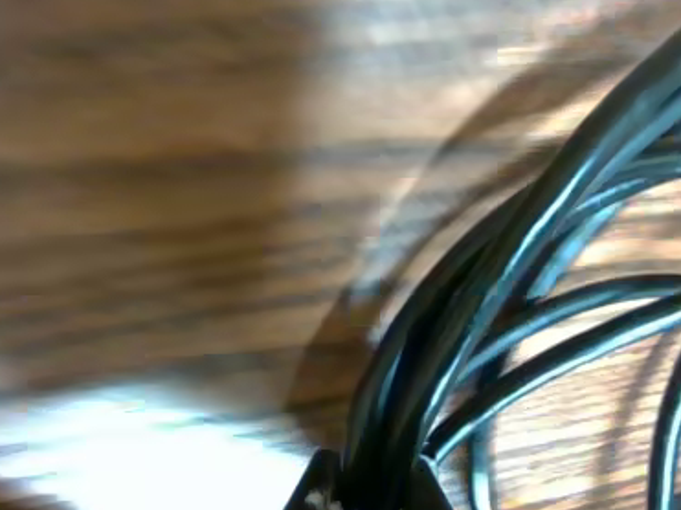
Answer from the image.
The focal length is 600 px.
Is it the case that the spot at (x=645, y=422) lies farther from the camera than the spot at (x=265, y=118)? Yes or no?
Yes.
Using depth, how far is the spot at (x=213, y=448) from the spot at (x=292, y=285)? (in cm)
3.1 cm.
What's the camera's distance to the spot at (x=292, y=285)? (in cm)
8.8 cm.
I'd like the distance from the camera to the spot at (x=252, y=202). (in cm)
8.2 cm.
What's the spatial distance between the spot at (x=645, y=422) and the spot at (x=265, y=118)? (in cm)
9.9 cm.
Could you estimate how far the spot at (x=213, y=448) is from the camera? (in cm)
9.6 cm.
